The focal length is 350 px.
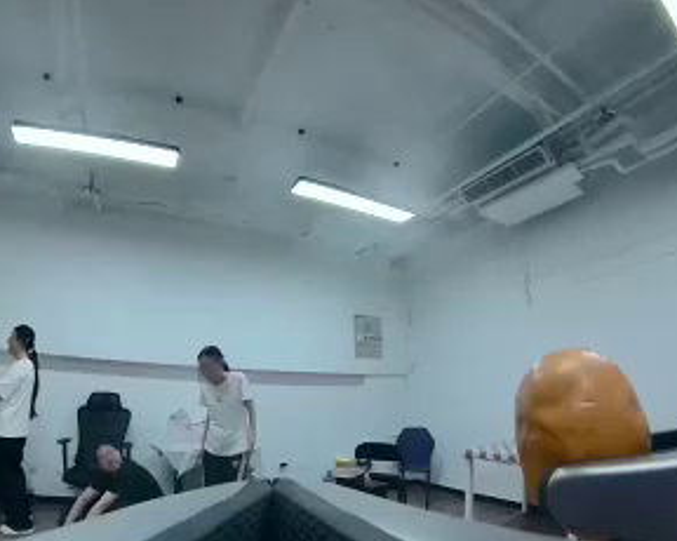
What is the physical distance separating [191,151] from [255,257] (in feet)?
5.03

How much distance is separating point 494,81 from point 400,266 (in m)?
3.24

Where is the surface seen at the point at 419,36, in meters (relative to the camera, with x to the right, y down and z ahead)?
(0.632, -1.689, 2.391)

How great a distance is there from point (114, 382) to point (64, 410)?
61.1 cm

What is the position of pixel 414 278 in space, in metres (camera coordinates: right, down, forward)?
(1.143, 0.117, 5.364)

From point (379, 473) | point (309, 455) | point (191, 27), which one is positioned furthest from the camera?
point (309, 455)

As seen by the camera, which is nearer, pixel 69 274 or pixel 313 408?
pixel 69 274

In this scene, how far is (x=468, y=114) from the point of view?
325.1cm

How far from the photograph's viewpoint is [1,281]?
8.982 feet

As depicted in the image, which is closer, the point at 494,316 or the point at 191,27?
the point at 191,27

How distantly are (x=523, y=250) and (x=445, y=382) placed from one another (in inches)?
75.01

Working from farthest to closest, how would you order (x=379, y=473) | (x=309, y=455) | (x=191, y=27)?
(x=309, y=455), (x=379, y=473), (x=191, y=27)

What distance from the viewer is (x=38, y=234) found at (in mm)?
3079

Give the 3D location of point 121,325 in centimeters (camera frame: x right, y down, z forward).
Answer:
(-232.0, 57.8, 332.4)

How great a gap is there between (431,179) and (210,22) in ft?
9.48

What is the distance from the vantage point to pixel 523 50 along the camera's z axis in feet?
8.27

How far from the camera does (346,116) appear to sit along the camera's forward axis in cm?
321.6

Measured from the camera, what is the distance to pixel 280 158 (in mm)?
3665

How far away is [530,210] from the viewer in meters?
3.68

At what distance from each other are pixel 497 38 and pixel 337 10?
1207mm

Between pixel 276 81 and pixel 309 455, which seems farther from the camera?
pixel 309 455

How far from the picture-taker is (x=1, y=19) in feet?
5.27

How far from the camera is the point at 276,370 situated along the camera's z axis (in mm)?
4108
